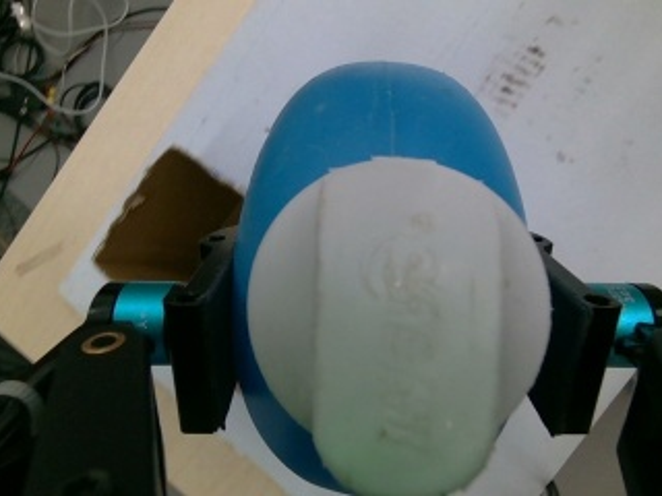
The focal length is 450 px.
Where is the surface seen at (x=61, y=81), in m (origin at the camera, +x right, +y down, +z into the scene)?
(-0.756, -0.467, 1.250)

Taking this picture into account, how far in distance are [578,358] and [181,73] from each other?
0.503 metres

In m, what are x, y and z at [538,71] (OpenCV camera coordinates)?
(0.195, -0.166, 0.419)

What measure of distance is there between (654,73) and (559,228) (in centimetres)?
16.4

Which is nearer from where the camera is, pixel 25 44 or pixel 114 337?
pixel 114 337

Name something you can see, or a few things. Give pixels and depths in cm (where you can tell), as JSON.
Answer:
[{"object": "bottle", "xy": [379, 145]}, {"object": "white cap", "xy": [400, 333], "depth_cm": 5.6}, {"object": "box", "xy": [162, 218]}]

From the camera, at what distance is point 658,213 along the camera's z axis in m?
0.400

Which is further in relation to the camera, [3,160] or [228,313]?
[3,160]

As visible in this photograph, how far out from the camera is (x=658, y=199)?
0.400 m

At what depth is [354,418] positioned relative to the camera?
0.055m

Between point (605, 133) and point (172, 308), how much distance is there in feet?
1.468

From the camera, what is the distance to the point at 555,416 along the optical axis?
0.086 meters

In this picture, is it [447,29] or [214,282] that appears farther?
[447,29]

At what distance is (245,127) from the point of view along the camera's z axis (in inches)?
18.10

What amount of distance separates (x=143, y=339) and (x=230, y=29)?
19.10 inches

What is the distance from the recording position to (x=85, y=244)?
0.489 m

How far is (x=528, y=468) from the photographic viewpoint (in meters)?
0.408

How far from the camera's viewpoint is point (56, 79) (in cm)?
125.2
